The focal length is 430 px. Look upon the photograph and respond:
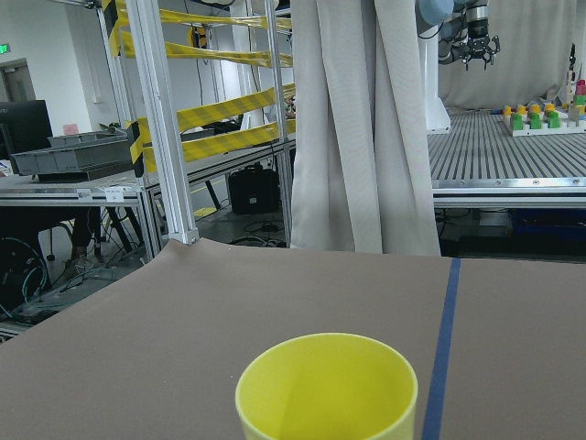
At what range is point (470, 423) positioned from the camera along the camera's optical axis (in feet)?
0.886

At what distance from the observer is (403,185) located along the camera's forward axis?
1037 millimetres

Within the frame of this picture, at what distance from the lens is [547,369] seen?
0.311 m

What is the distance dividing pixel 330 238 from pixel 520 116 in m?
1.073

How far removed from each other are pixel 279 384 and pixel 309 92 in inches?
37.71

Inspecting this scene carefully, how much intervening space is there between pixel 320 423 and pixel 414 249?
0.896 metres

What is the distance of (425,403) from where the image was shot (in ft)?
0.957

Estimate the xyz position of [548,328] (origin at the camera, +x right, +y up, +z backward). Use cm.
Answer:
(21.6, -9.0, -35.9)

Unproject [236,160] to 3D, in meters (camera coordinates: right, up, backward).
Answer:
(-0.266, 0.289, -2.000)

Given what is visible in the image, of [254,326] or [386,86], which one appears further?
[386,86]

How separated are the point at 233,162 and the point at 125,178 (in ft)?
1.626

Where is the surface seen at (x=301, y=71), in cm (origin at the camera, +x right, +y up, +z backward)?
(2.1, 38.2, -107.6)

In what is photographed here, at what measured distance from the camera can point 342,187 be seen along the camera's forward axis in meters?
1.125

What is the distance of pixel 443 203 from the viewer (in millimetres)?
1078

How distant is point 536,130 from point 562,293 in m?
1.507

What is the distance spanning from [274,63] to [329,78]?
1.442 metres

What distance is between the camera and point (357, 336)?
21.5 centimetres

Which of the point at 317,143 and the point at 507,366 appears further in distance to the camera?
the point at 317,143

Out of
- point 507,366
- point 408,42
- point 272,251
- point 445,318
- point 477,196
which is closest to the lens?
point 507,366

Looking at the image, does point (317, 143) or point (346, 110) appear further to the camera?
point (317, 143)

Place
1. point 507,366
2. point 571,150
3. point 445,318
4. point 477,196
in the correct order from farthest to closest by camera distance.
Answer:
point 571,150, point 477,196, point 445,318, point 507,366

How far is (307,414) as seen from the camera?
0.225 metres

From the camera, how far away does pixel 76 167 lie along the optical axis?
170.6cm
